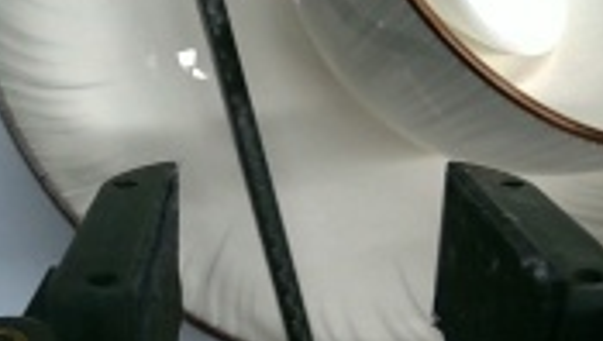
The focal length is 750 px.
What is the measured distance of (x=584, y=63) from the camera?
185 mm

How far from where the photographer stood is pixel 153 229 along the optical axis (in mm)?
89

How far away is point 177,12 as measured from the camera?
183 millimetres

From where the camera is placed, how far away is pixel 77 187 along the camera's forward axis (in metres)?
0.149

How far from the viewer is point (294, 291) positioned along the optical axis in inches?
5.77

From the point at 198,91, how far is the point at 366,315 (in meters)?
0.066

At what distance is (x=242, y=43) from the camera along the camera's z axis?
189 mm

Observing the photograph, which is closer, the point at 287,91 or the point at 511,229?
the point at 511,229

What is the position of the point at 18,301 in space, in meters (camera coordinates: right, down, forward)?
(-0.063, 0.029, 0.161)

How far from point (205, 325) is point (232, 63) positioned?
5.3 cm

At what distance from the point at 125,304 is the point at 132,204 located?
0.022 metres

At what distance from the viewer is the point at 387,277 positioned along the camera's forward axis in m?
0.181

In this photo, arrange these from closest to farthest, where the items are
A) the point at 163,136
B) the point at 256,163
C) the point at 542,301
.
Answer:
the point at 542,301
the point at 256,163
the point at 163,136

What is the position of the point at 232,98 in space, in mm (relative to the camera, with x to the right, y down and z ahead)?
(-14, -14, 151)

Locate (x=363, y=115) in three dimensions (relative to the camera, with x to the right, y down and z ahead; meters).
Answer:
(0.016, -0.014, 0.196)

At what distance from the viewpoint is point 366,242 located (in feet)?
0.606

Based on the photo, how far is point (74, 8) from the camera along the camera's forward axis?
0.563 feet

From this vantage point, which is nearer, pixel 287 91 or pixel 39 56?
pixel 39 56

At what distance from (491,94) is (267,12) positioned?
81mm

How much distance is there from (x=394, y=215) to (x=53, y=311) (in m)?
0.126

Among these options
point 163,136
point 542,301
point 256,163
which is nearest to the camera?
point 542,301

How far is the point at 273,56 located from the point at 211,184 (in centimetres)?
3.8
